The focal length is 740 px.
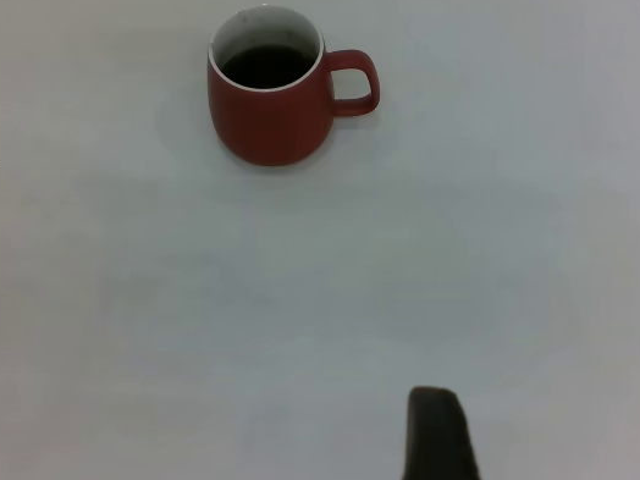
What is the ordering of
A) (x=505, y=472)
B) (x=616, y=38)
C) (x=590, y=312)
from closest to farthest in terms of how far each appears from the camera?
(x=505, y=472) → (x=590, y=312) → (x=616, y=38)

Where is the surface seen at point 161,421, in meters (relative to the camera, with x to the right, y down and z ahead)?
(-0.099, 0.114, 0.465)

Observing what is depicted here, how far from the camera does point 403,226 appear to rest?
538 millimetres

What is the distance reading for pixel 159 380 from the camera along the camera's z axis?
47.8 centimetres

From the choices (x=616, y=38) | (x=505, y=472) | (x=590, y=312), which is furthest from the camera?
(x=616, y=38)

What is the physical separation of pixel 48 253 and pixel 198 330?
12.2cm

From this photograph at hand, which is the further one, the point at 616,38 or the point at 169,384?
the point at 616,38

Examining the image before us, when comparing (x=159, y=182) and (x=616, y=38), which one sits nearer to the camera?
(x=159, y=182)

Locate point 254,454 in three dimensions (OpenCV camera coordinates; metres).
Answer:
(-0.040, 0.132, 0.458)

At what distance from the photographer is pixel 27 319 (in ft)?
1.619

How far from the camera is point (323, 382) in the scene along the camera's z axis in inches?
18.94

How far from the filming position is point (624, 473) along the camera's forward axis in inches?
18.17

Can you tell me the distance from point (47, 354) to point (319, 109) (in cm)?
24.8

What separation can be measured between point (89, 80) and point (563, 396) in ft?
1.386

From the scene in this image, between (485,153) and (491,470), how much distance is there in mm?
237

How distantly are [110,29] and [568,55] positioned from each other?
379 millimetres

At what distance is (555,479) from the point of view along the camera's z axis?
1.501 feet

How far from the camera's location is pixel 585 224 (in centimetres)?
54.5

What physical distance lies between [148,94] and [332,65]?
15.8 cm

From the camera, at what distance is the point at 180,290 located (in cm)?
50.8

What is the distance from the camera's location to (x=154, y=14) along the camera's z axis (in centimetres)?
62.7

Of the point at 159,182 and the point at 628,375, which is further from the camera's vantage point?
the point at 159,182

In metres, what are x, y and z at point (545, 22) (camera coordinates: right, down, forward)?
(0.191, -0.185, 0.638)
